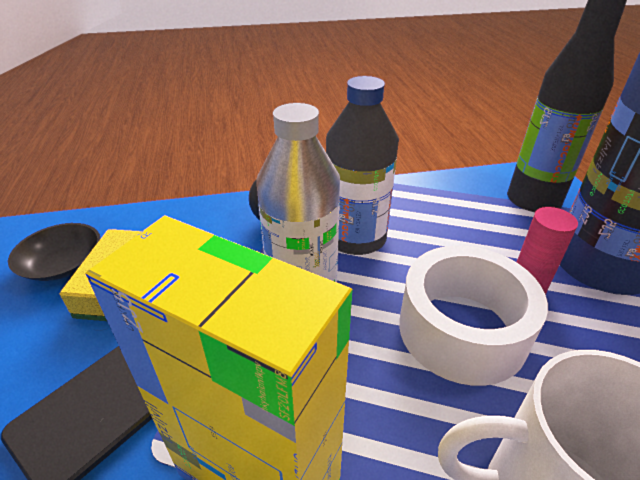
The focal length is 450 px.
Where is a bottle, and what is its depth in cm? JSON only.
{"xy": [299, 195], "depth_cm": 30.3}
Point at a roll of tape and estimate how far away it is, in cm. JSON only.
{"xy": [465, 344], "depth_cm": 30.2}
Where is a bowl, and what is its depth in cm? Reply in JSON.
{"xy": [53, 251], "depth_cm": 43.9}
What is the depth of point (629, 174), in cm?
34.0
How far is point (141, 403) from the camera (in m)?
0.307
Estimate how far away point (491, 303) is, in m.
0.380
